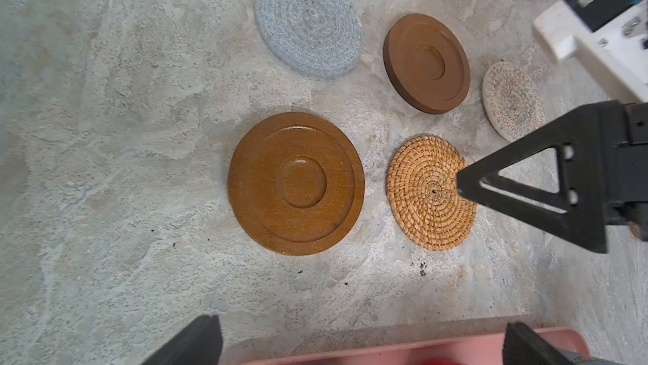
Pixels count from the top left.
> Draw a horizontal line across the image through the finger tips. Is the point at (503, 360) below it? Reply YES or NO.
YES
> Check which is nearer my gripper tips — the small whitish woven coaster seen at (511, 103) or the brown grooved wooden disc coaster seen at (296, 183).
brown grooved wooden disc coaster
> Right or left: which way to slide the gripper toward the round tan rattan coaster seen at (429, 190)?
right
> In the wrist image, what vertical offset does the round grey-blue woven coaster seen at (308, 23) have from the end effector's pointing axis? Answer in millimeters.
up 59
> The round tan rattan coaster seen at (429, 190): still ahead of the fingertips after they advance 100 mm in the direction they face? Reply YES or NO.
YES
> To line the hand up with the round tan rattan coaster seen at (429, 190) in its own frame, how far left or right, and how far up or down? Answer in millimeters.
right 68; down 81
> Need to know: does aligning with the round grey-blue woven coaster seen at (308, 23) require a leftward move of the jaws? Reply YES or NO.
YES
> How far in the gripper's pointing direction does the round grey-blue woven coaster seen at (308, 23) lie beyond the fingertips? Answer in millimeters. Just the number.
253
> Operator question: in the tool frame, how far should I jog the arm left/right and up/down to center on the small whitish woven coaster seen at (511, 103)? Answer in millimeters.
right 192; down 34
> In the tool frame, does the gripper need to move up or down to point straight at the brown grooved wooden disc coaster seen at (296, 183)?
down
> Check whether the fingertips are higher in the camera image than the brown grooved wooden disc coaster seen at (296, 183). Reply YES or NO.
NO
